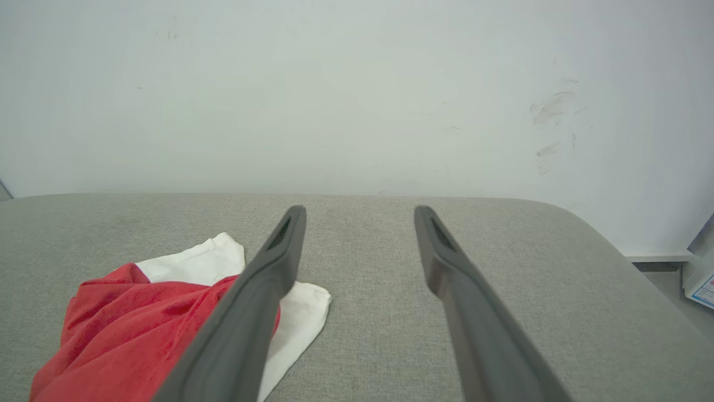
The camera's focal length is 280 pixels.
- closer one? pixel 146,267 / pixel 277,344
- Pixel 277,344.
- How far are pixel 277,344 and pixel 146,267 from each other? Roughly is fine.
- 19 cm.
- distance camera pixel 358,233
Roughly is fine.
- 37 cm.
